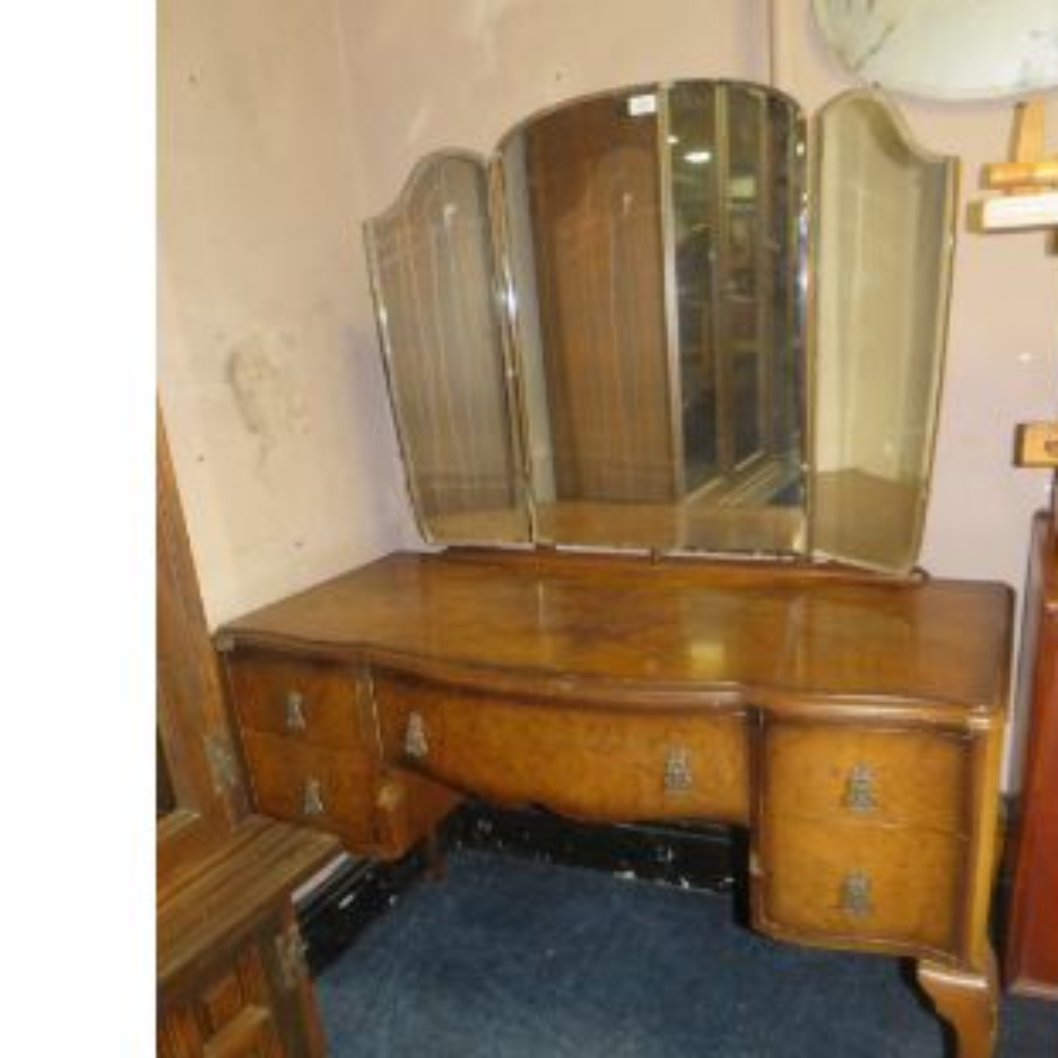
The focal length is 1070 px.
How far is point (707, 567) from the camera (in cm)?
176.2
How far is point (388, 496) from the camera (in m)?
2.084
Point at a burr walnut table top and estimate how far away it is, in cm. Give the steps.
Pixel: (656, 632)
Opposite edges: (228, 625), (1008, 645)
Size in the image = sqrt((1008 - 228)^2 + (645 - 625)^2) = 780 px
Real size ≈ 112.2 cm
Depth = focal length * real size / size in the image = 1070 * 112.2 / 780 = 153.9 cm
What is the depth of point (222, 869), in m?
1.295
